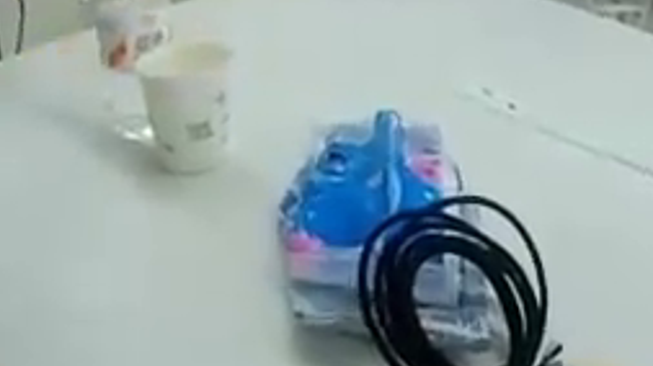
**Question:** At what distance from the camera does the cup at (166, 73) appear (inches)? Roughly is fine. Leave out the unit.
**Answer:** 16

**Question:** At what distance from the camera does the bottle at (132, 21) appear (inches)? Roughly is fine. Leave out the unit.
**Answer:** 16

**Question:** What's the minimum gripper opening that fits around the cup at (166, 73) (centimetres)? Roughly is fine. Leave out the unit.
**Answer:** 6

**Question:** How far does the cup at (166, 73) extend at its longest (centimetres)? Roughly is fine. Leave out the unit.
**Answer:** 10

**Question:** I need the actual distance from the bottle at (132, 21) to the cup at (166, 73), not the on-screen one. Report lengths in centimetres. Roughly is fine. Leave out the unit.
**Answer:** 5

